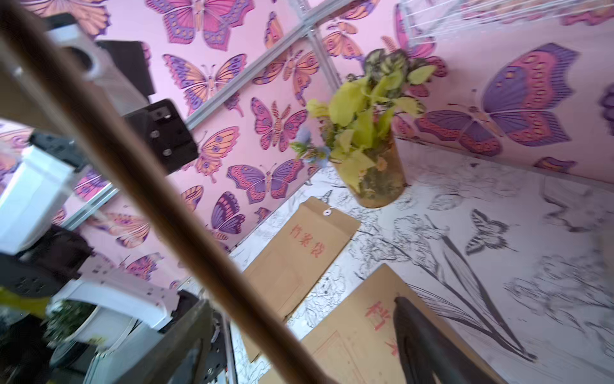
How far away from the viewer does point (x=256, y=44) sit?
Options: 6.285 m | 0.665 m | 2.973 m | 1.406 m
0.665 m

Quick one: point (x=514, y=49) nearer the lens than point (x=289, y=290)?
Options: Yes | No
Yes

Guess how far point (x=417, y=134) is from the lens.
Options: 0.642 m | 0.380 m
0.642 m

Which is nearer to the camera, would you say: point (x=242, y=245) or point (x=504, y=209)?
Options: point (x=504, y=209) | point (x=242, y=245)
point (x=504, y=209)

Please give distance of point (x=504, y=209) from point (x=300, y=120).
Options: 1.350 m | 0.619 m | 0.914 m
0.619 m

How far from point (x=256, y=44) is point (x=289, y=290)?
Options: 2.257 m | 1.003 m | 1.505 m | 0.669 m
0.669 m

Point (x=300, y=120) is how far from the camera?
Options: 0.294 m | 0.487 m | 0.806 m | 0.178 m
0.806 m

